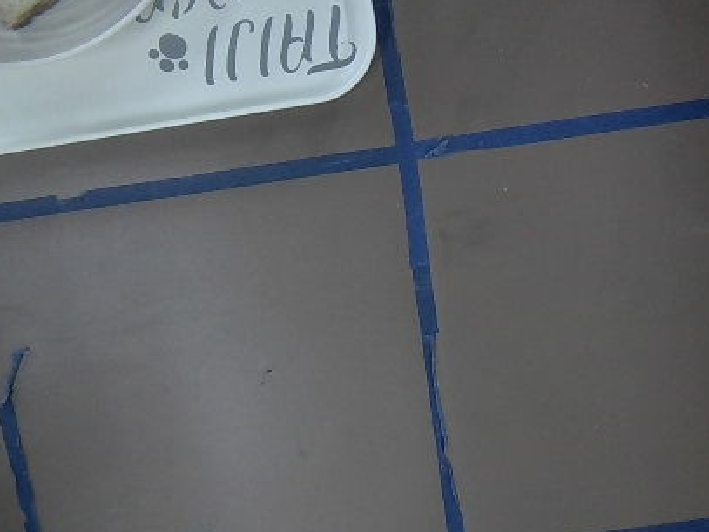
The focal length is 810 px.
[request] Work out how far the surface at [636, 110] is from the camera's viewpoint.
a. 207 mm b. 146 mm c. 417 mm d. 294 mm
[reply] c.
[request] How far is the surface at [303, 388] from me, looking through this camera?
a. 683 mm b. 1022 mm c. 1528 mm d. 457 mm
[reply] d.
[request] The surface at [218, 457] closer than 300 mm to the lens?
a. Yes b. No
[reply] b.
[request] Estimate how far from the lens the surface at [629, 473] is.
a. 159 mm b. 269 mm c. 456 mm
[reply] c.
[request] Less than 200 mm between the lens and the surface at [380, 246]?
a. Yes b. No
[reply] b.
